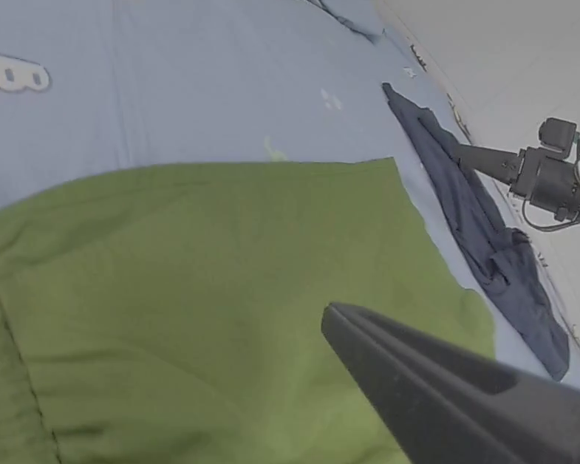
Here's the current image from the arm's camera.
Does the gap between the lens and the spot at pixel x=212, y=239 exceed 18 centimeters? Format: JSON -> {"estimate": true}
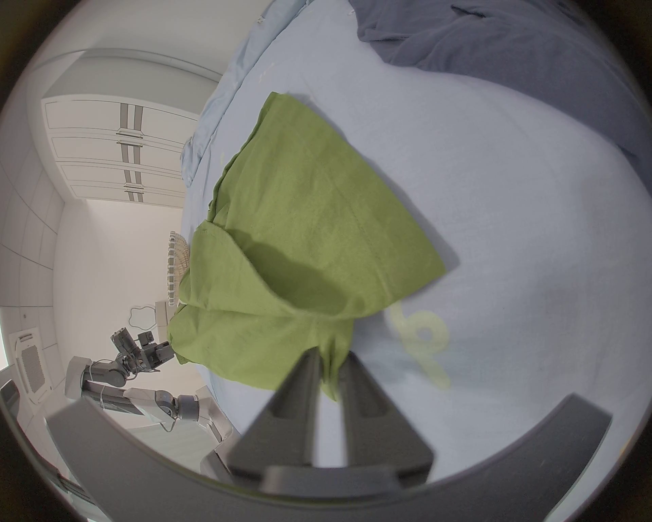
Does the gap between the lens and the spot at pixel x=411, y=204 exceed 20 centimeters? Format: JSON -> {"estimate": false}
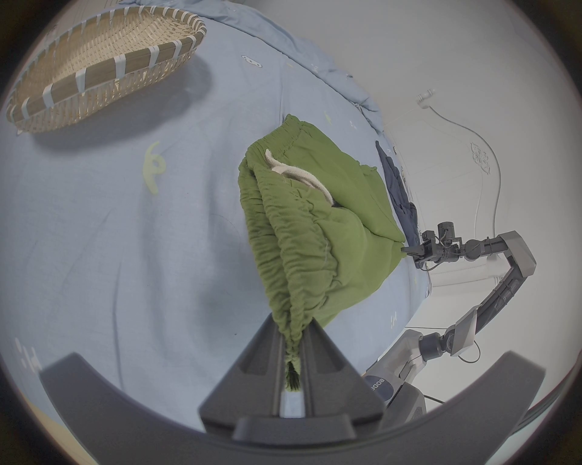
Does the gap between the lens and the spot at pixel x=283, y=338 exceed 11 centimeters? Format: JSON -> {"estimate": false}
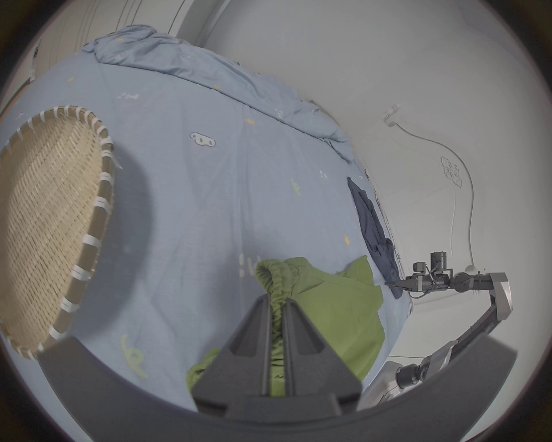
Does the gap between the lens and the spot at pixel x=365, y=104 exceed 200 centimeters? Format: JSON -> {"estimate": false}
